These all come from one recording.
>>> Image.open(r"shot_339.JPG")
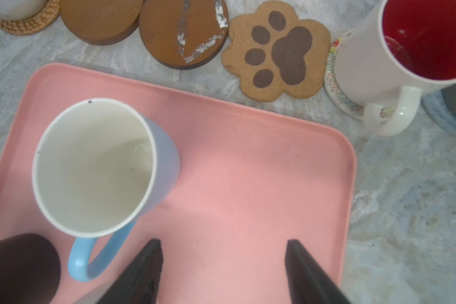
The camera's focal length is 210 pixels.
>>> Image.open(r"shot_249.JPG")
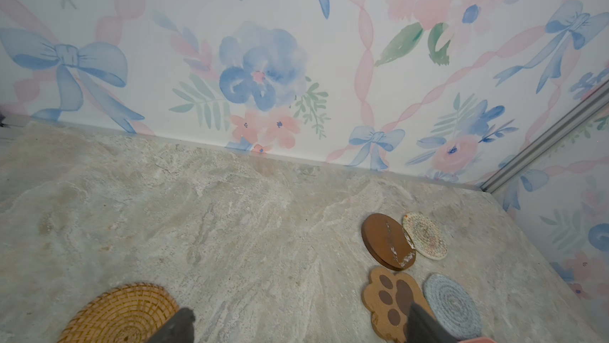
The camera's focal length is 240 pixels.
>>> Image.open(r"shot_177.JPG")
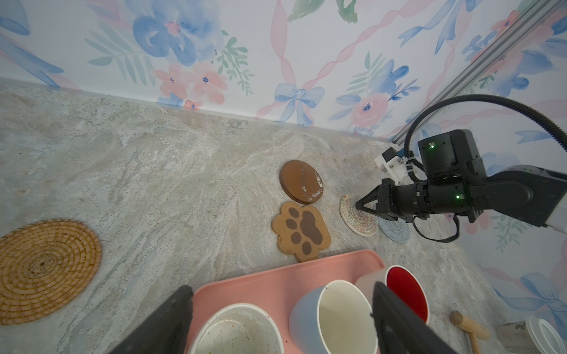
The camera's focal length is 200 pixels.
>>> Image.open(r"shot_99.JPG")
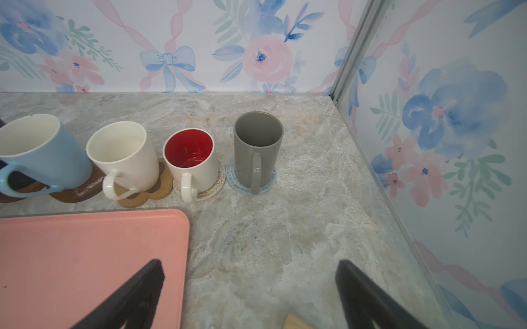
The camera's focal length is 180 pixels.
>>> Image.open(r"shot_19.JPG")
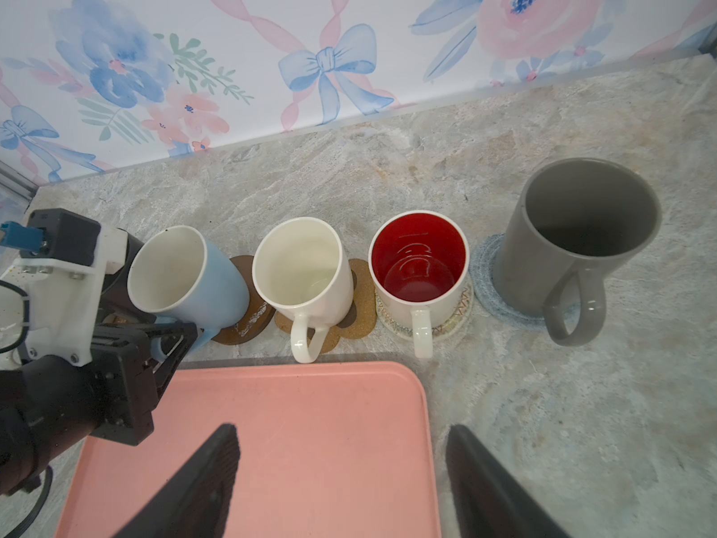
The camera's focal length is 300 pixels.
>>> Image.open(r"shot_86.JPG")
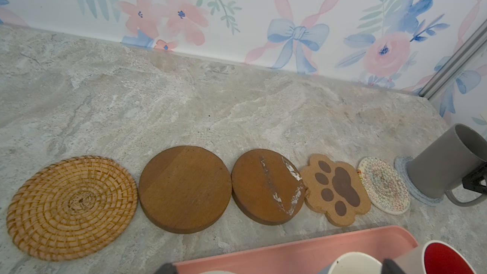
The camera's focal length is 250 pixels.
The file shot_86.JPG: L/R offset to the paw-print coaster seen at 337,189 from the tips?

The side offset from the fingertips to the paw-print coaster seen at 337,189 works out to 96 mm right.

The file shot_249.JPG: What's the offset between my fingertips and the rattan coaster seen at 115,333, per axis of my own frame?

The hand-frame displacement from the fingertips to the rattan coaster seen at 115,333 is 182 mm left, 147 mm down and 87 mm forward.

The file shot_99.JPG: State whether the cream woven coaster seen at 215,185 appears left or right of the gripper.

To grasp the cream woven coaster seen at 215,185, the jaws have to slide left.

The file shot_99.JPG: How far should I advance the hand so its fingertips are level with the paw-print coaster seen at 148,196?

The axial distance from the jaws to the paw-print coaster seen at 148,196 is 225 mm.

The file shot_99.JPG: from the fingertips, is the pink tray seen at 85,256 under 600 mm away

Yes.

